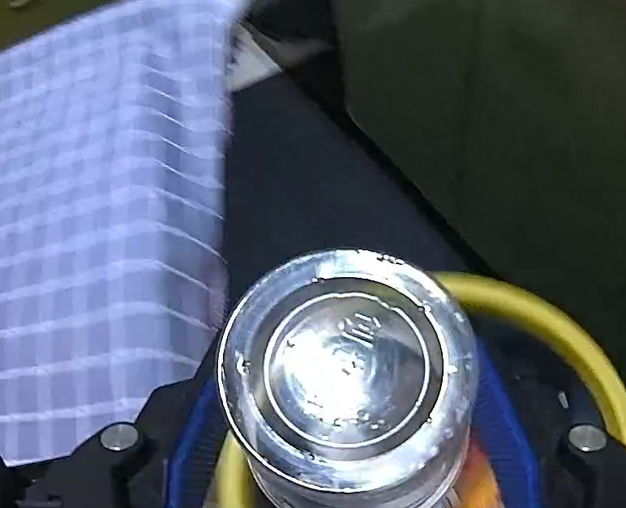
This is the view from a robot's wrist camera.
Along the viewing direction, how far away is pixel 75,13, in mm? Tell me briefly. Pixel 75,13 sits 1384 millimeters from the camera.
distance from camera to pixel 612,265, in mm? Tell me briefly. The distance from the camera to pixel 612,265 is 571 millimeters.
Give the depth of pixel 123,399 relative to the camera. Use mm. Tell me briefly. Seen from the camera, pixel 123,399 lies at a depth of 239 millimeters.
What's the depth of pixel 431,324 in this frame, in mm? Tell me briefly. From the viewpoint of this photo, pixel 431,324 is 103 millimeters away.
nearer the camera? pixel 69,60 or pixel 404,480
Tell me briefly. Of pixel 404,480 and pixel 69,60, the one nearer the lens is pixel 404,480.
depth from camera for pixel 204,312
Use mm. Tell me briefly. Pixel 204,312 lies at roughly 300 millimeters from the camera.
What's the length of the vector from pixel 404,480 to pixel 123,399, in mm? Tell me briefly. A string stretched from pixel 404,480 to pixel 123,399 would measure 190 millimeters.
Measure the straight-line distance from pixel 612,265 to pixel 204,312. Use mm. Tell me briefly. From pixel 612,265 to pixel 204,312 it is 530 millimeters.
